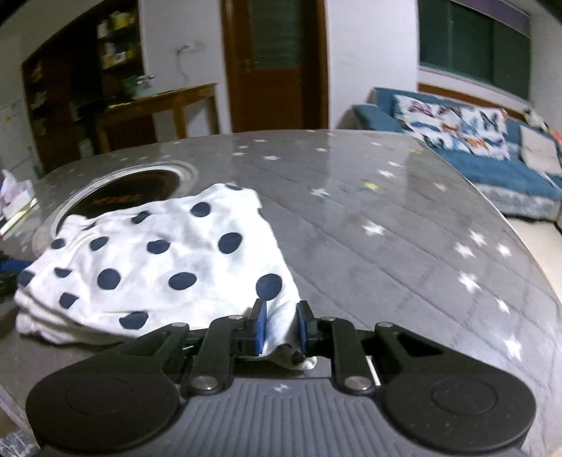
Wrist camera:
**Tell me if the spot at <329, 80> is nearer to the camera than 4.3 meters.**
yes

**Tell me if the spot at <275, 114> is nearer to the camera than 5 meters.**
yes

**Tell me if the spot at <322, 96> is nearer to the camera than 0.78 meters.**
no

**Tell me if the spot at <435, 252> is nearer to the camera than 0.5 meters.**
yes

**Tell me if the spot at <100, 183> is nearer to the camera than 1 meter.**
yes

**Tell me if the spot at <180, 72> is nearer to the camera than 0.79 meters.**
no

